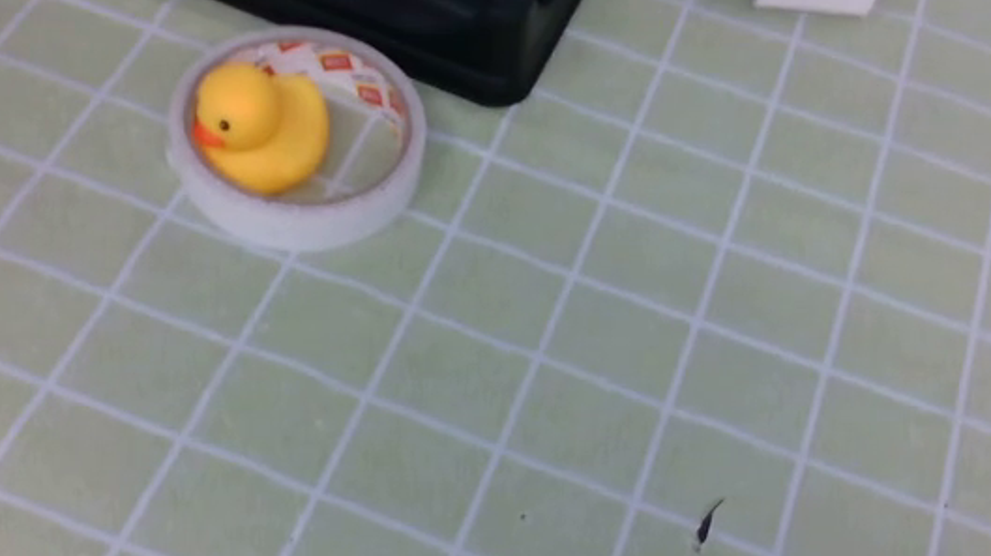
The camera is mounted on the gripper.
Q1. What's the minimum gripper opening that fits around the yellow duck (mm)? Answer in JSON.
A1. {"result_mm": 50}

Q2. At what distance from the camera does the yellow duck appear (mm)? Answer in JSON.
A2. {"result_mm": 395}

